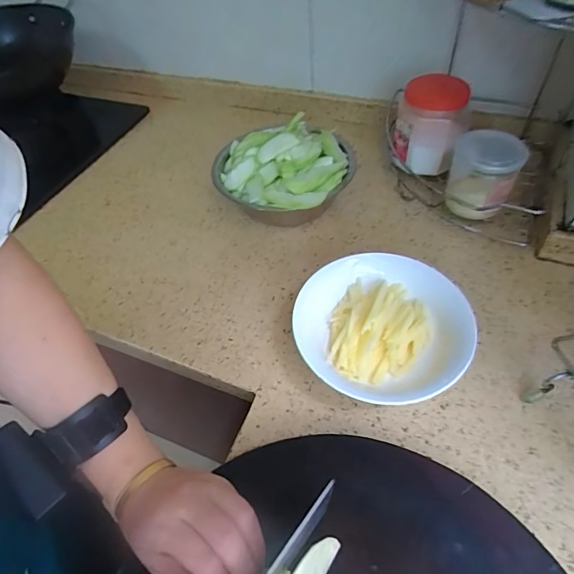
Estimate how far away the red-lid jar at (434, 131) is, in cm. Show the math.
Opposite edges: (430, 73), (430, 176)
Real span ≈ 16.0 cm
Span in the image = 176 - 73 = 103 px
Focal length ≈ 410 px
Distance = focal length · real span / span in the image = 410 · 16.0 / 103 = 63.7 cm
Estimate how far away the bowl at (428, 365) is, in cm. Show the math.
Opposite edges: (291, 330), (478, 330)
Real span ≈ 20.6 cm
Span in the image = 478 - 291 = 187 px
Distance = focal length · real span / span in the image = 410 · 20.6 / 187 = 45.2 cm
